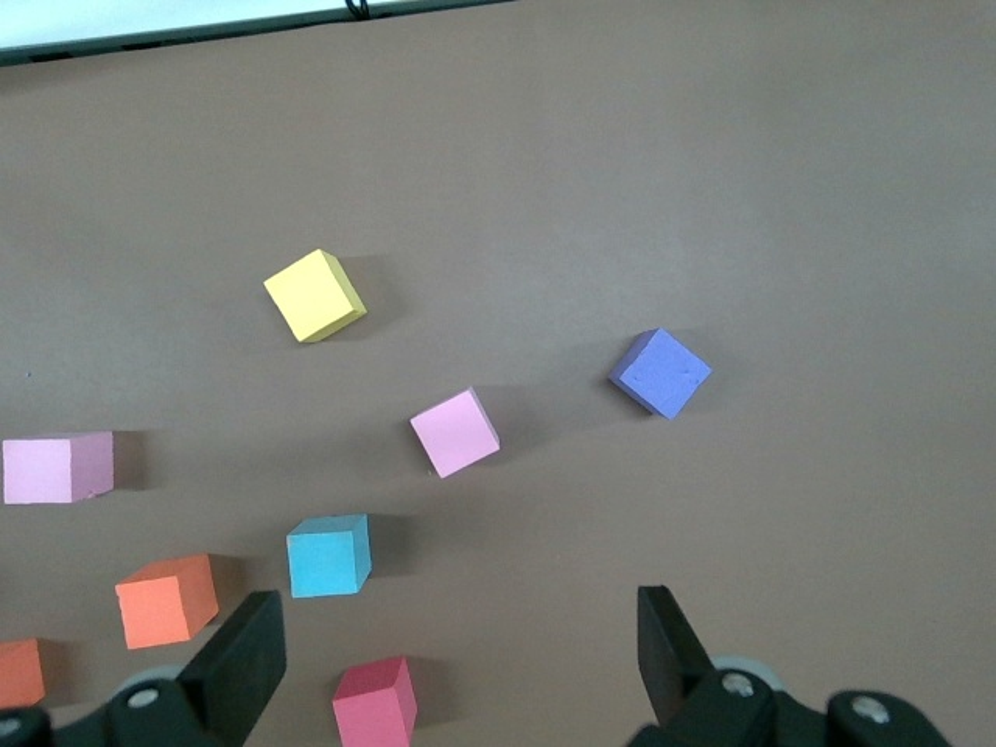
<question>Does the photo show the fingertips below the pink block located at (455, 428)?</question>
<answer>yes</answer>
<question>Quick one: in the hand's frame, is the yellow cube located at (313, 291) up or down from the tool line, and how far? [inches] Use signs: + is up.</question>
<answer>+3.6</answer>
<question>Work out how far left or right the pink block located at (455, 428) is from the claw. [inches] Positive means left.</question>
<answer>+1.0</answer>
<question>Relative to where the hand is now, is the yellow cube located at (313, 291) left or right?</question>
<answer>left</answer>
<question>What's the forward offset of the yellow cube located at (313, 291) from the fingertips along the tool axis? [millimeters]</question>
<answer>385</answer>
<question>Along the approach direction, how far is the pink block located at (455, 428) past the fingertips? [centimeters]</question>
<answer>37.1</answer>
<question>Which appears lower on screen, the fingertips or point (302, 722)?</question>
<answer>point (302, 722)</answer>
